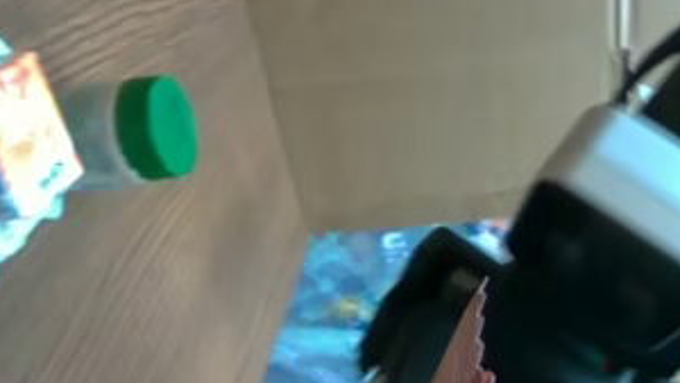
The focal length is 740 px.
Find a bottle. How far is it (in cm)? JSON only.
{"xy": [128, 118], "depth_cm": 43.9}
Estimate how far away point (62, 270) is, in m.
0.474
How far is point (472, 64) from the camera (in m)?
0.874
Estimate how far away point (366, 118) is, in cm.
91.6
